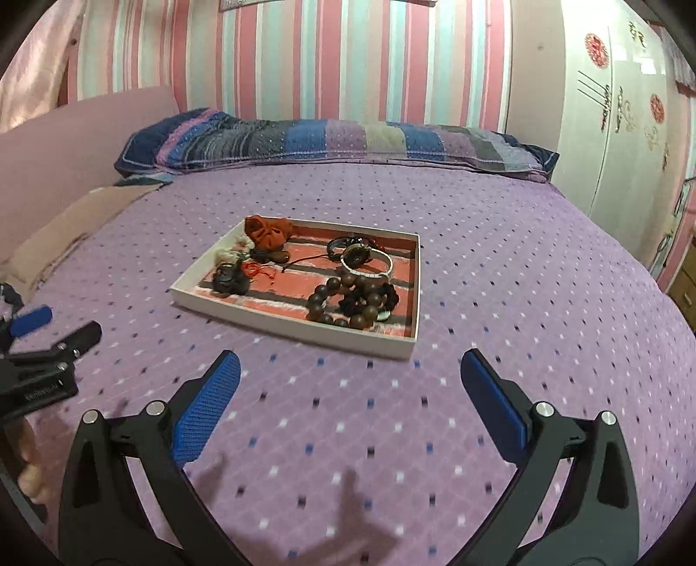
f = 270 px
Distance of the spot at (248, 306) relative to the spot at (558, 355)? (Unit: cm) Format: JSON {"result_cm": 43.4}
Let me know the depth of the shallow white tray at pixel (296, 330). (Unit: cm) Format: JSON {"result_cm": 29.5}
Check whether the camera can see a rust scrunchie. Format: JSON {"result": true}
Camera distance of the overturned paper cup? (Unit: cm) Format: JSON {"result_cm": null}
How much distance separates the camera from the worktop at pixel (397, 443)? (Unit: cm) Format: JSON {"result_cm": null}
